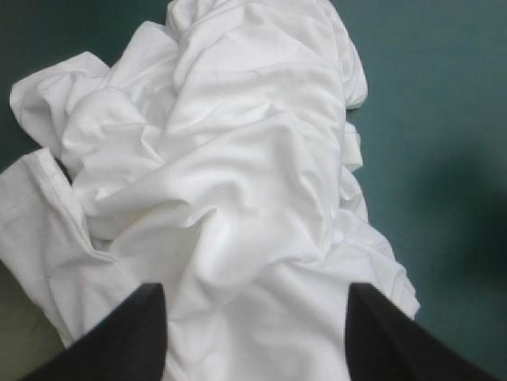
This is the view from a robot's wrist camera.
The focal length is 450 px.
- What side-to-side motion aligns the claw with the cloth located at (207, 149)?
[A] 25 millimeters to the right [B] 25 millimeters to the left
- [B] 25 millimeters to the left
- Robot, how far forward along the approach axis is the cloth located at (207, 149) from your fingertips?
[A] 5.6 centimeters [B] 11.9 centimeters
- [B] 11.9 centimeters
